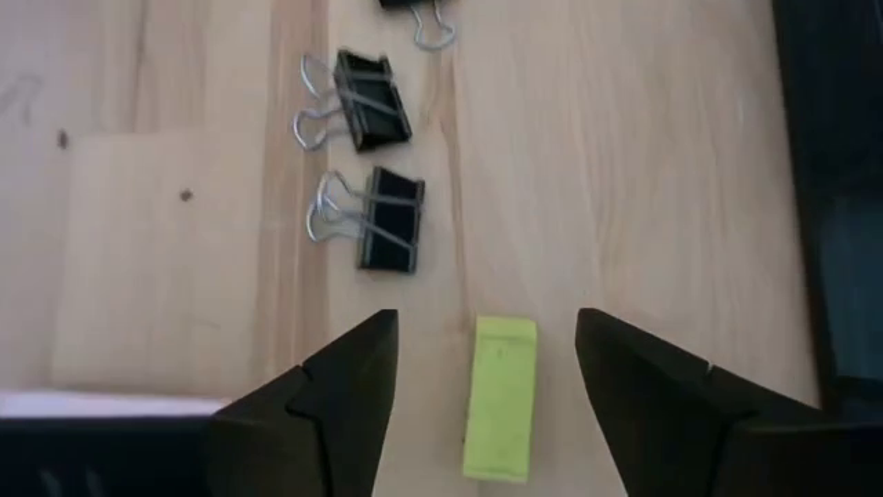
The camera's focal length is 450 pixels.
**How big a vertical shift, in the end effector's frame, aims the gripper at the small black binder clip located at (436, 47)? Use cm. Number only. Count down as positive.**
-6.9

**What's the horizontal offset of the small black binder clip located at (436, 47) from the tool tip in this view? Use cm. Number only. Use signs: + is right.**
-1.3

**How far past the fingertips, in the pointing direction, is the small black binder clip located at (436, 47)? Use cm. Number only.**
9.3

